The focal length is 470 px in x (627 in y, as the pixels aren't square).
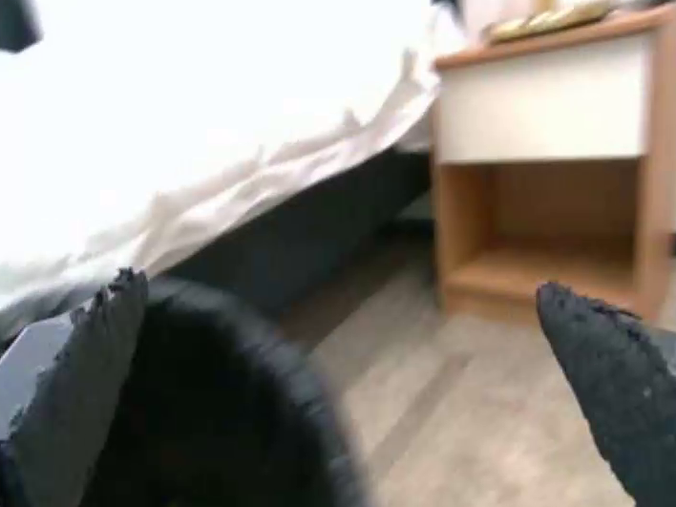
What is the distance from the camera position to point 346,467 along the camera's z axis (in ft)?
0.787

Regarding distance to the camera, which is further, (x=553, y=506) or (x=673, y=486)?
(x=553, y=506)

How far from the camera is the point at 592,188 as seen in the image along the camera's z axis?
1.152 m

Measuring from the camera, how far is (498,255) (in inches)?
46.18

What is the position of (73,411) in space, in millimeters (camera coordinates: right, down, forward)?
(-50, 22, 82)

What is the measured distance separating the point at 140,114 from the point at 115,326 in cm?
49.9

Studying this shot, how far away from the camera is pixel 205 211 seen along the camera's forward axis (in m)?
0.619

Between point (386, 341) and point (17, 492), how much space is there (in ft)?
3.340

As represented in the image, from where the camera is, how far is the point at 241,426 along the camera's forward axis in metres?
0.314

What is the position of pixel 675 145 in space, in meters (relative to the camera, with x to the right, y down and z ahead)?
(0.678, -0.161, 1.005)

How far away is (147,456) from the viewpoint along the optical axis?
33.8 cm

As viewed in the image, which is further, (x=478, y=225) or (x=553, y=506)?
(x=478, y=225)

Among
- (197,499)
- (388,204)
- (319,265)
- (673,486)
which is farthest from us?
(388,204)

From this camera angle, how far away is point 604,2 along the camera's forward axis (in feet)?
2.956

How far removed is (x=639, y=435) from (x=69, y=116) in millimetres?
536

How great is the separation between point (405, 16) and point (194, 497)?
675mm

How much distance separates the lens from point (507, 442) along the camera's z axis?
75.5cm

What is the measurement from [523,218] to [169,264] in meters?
0.960

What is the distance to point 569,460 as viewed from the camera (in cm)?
70.4

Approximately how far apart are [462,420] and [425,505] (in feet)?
0.565

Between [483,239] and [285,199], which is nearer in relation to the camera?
[285,199]

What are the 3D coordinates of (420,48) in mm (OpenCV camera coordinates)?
(146, -277, 873)

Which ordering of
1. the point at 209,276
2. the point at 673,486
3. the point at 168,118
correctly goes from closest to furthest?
the point at 673,486, the point at 168,118, the point at 209,276
